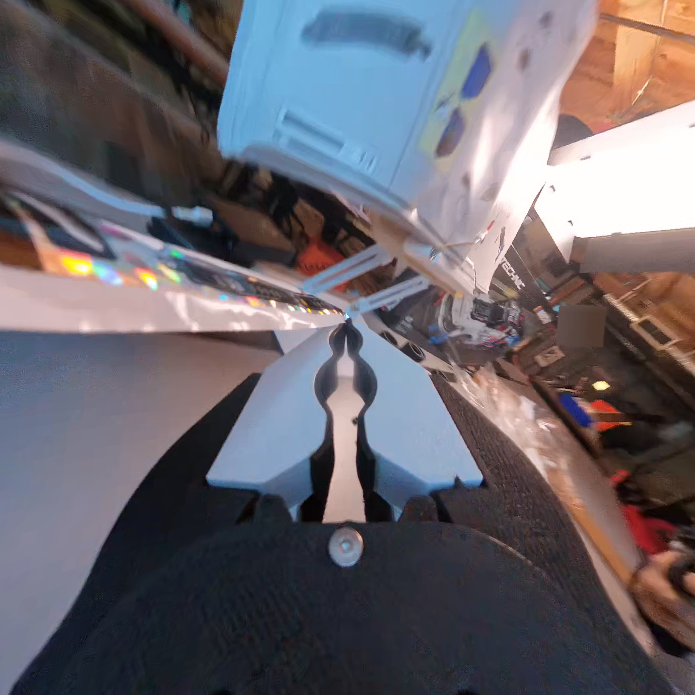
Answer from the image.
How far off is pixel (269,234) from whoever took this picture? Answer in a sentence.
Pixel (269,234) sits 34 centimeters from the camera.
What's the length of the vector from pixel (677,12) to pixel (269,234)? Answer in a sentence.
Measured point to point, pixel (677,12) and pixel (269,234) are 437 centimeters apart.
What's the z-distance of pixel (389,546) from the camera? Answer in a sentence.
From the lens, pixel (389,546) is about 5 centimeters away.
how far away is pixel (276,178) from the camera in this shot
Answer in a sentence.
The distance between the camera and pixel (276,178) comes out to 177 centimeters.
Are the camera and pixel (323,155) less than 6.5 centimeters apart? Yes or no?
No
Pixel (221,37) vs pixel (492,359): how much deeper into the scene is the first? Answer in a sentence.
Pixel (221,37) sits deeper in the scene than pixel (492,359), by 183 centimeters.
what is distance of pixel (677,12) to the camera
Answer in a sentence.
The camera sees pixel (677,12) at a depth of 241 centimeters.
